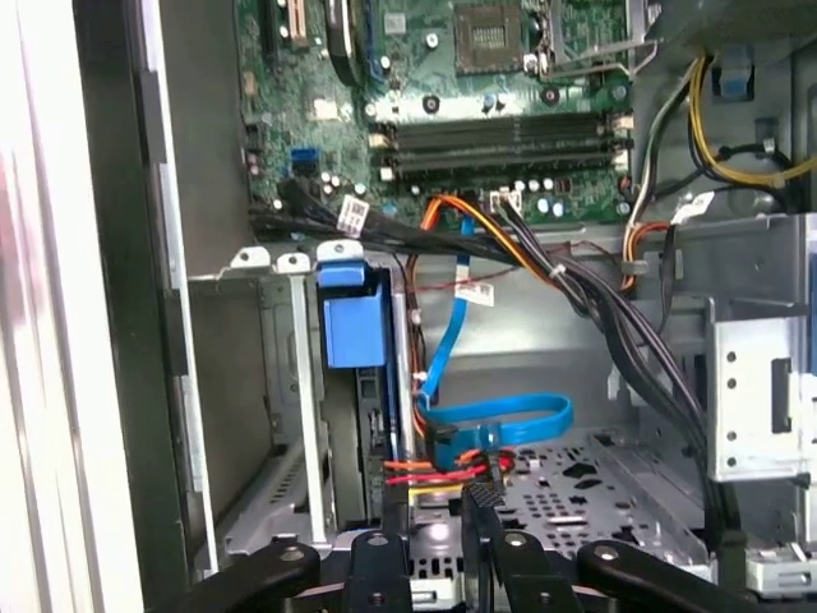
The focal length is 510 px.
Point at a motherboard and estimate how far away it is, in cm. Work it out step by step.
Location: (396, 102)
Edges: (243, 113), (628, 113)
Apparent size = 628 − 243 = 385 px
True size ≈ 24.5 cm
Distance = focal length × true size / apparent size = 510 × 24.5 / 385 = 32.5 cm
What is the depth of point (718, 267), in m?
0.237
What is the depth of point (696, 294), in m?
0.258
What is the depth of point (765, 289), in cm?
20.6
